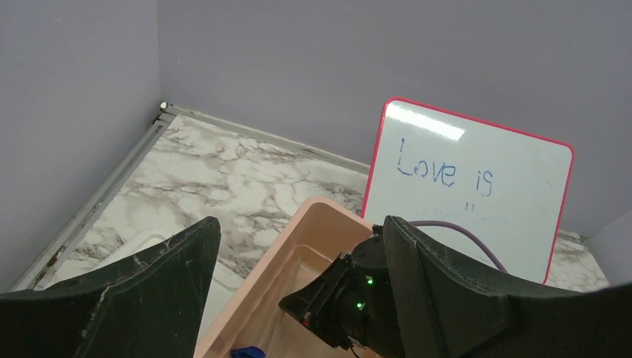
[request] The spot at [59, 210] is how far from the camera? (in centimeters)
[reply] Around 47.5 cm.
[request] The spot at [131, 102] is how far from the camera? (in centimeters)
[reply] Around 59.4 cm.
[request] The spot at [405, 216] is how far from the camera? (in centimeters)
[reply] Around 58.3 cm.
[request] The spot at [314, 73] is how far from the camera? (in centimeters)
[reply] Around 65.6 cm.
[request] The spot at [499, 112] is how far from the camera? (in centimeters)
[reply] Around 67.5 cm.
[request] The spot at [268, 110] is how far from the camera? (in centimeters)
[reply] Around 72.5 cm.
